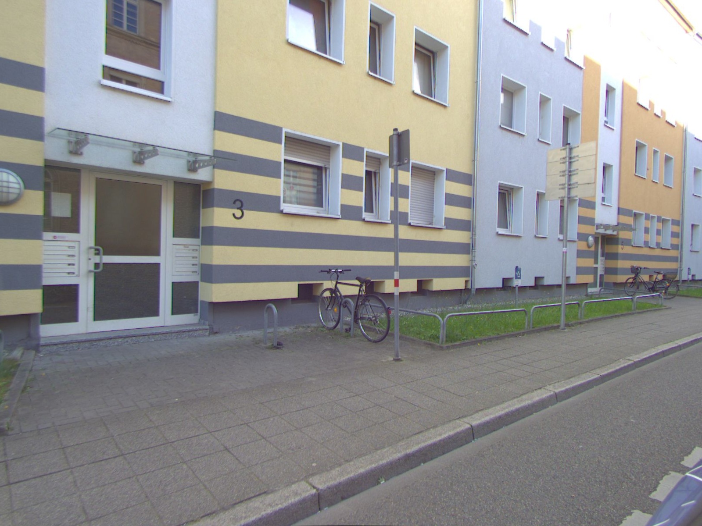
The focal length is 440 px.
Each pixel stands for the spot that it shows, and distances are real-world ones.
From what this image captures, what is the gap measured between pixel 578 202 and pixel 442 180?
6865mm

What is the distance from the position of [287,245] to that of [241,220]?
36.2 inches

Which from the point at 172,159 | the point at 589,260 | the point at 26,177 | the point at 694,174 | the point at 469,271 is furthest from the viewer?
the point at 694,174

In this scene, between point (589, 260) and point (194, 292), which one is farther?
point (589, 260)

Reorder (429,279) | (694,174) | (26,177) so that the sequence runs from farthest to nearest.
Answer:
1. (694,174)
2. (429,279)
3. (26,177)

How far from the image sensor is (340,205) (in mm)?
8128

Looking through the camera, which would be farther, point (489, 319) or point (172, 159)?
point (489, 319)

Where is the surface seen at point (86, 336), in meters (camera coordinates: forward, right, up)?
(5.58, -3.39, -0.91)

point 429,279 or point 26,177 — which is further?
point 429,279

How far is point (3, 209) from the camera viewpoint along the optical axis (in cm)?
488

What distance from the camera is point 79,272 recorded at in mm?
5770

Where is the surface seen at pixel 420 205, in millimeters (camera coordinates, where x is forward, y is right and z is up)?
(10030, 1599, 1282)

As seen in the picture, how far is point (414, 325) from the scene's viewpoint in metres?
7.49

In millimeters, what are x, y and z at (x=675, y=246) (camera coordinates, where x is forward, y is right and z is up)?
(20326, 15137, 759)

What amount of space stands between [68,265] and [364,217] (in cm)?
493

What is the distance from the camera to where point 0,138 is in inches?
190

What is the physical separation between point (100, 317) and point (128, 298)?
16.5 inches

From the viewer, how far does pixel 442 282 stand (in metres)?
10.2

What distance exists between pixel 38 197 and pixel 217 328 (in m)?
2.85

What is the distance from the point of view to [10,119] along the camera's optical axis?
4.88m

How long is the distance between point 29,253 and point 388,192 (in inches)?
242

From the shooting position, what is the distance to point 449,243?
10.4 m

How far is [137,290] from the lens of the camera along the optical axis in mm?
6265
